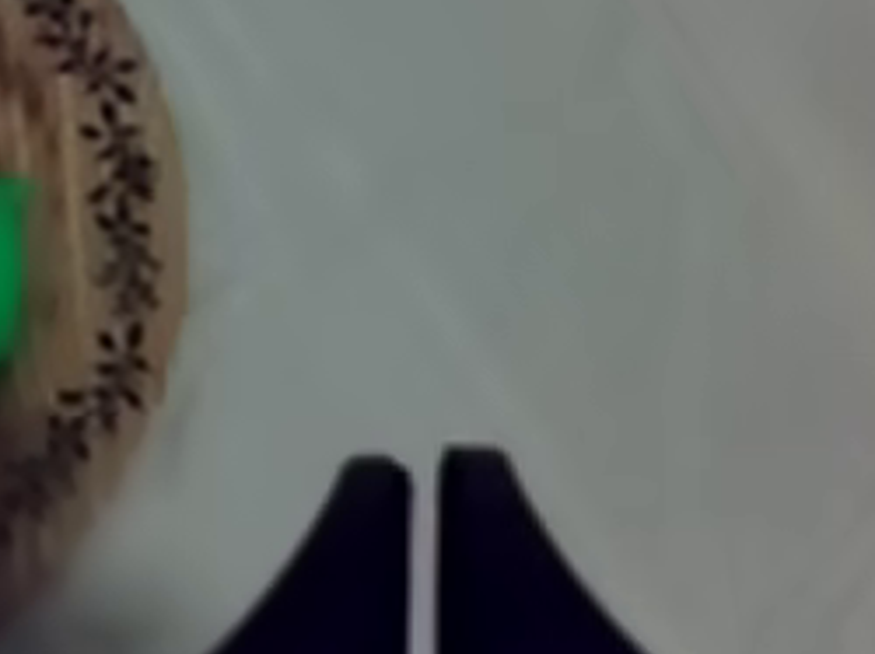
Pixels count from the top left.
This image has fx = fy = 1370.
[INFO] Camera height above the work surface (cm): 43
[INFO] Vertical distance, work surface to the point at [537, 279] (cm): 0
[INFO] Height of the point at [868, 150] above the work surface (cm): 4
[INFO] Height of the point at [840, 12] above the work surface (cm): 7
